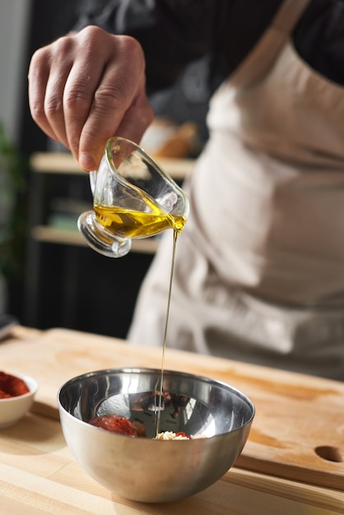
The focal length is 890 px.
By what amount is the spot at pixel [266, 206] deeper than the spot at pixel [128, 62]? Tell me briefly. About 40.3cm further away.
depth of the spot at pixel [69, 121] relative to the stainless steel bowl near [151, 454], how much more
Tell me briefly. Estimated 20.3cm.
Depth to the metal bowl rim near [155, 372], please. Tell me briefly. It's roughly 95.9cm from the lens.
